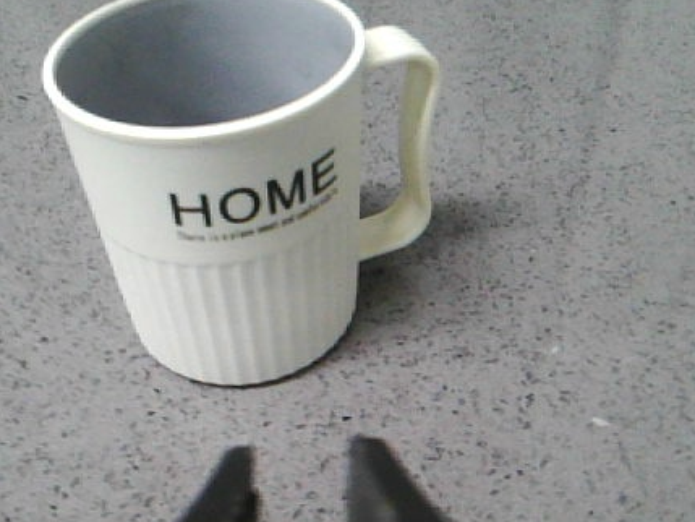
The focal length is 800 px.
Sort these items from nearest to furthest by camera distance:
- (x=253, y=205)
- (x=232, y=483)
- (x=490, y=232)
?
(x=232, y=483), (x=253, y=205), (x=490, y=232)

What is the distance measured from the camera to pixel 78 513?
0.216 meters

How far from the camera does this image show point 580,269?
283 millimetres

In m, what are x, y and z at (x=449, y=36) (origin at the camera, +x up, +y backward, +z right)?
(0.112, -0.408, 0.051)

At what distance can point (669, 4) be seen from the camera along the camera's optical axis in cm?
42.5

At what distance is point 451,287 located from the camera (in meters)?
0.278

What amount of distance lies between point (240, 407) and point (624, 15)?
0.978 feet

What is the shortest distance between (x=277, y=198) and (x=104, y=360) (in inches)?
3.80

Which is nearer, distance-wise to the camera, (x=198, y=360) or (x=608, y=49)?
(x=198, y=360)

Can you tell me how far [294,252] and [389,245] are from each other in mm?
67

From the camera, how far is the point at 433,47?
1.313ft

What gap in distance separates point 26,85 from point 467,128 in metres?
0.211

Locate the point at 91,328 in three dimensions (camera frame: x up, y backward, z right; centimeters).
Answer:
(-2.3, -26.6, -8.7)

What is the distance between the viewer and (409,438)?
232 millimetres

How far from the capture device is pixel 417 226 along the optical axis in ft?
0.903

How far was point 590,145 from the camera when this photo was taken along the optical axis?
13.27 inches

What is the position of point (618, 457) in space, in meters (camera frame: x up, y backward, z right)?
(-0.055, -0.227, 0.075)

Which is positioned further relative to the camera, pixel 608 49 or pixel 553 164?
pixel 608 49

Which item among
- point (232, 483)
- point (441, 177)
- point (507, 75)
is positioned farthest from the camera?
point (507, 75)

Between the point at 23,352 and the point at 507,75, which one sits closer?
the point at 23,352

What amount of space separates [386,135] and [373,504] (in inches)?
10.49

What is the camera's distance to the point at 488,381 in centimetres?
24.8

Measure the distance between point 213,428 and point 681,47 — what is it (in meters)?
0.294
